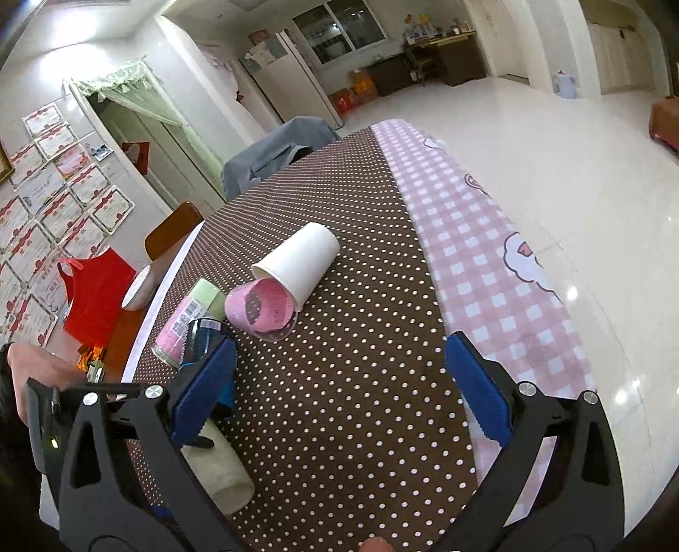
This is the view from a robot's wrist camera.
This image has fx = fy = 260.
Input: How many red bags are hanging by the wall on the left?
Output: One red bag
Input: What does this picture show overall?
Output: A gripper with two blue-padded jaws reaches over a cloth-covered table holding cups and containers, in a room with a shiny pale floor.
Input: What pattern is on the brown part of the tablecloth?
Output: It is covered in small white polka dots.
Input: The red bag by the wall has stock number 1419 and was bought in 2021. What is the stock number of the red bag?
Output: 1419
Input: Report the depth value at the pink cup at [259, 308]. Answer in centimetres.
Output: 25.6
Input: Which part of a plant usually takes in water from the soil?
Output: The roots
